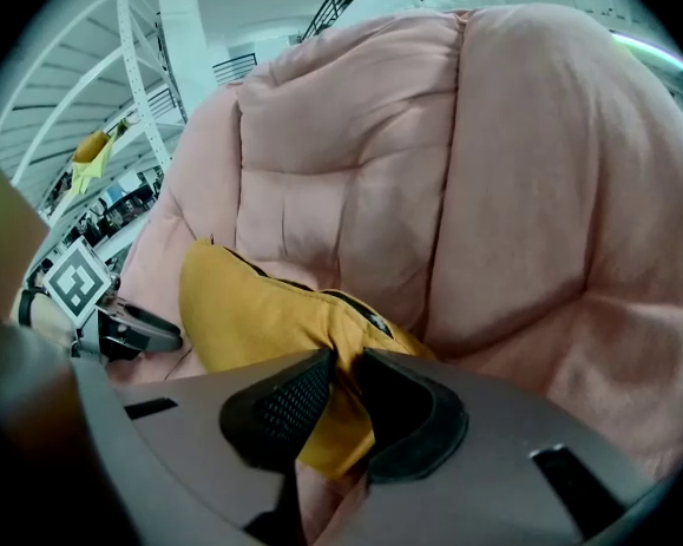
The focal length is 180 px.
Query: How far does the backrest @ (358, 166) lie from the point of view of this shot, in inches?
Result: roughly 7.3 inches
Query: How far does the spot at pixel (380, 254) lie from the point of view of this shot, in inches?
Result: roughly 6.8 inches
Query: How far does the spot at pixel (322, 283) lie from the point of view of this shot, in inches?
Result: roughly 9.9 inches
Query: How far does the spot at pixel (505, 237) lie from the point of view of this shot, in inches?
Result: roughly 3.0 inches
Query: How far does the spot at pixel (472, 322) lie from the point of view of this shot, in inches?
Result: roughly 3.8 inches
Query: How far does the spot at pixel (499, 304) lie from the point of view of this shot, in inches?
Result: roughly 3.1 inches
